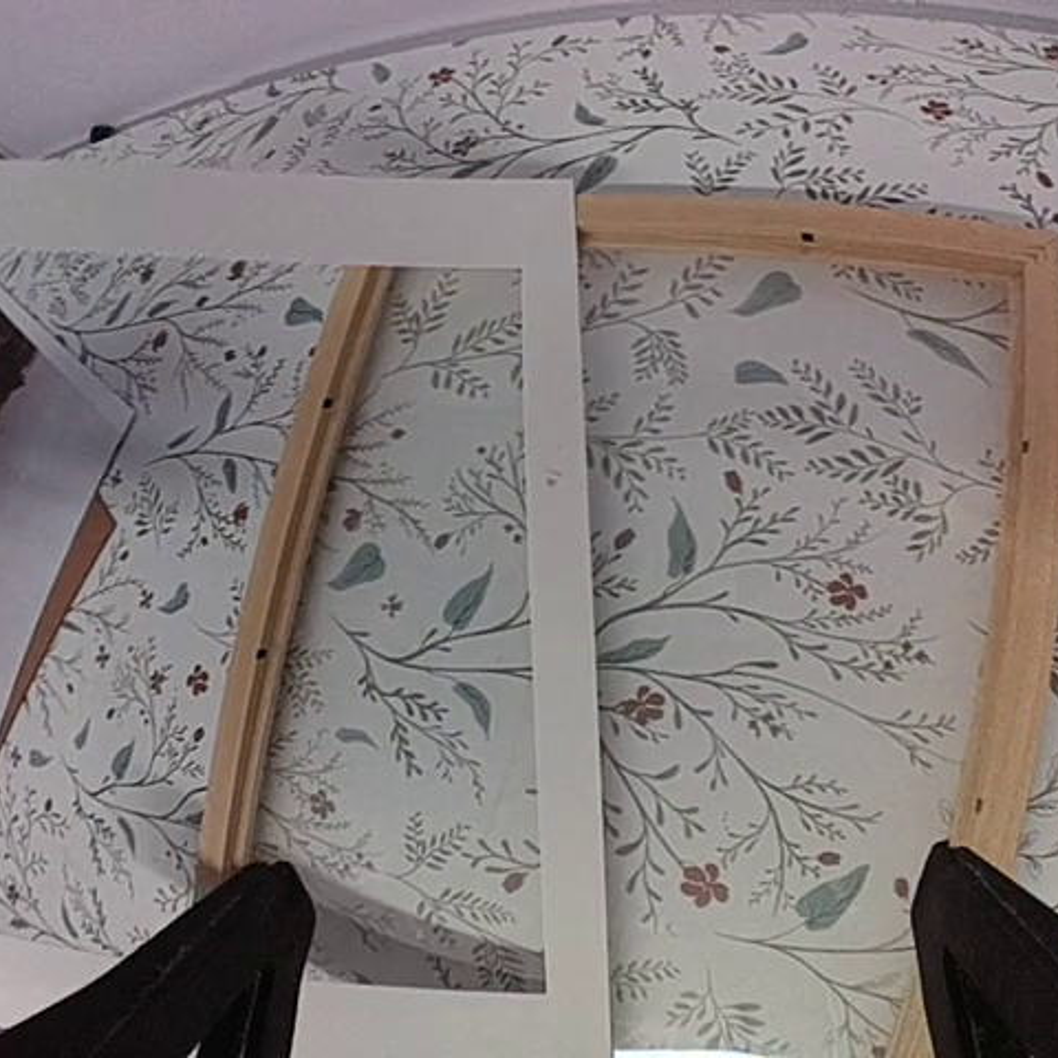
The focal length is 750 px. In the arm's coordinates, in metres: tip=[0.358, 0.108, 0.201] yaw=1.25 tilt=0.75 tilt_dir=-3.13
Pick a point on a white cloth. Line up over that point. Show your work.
White cloth: at (770, 508)
Spot straight below the gripper: (753, 785)
Offset right in the image ~ 0.012 m
Offset up in the image ~ 0.108 m
Image right, in the arm's axes = (cos(yaw), sin(yaw)) = (cos(1.25), sin(1.25)) = (0.315, 0.949)
Image up, in the arm's axes = (-sin(yaw), cos(yaw)) = (-0.949, 0.315)
Move = offset right * image right + offset up * image up = 0.012 * (0.315, 0.949) + 0.108 * (-0.949, 0.315) = (-0.099, 0.045) m
Goal = tip + move = (0.358, 0.108) + (-0.099, 0.045) = (0.259, 0.153) m
Length of the move = sqrt((-0.099)**2 + 0.045**2) = 0.109 m
Lined up before the move (within 0.02 m)? 0.109 >= 0.02, so no
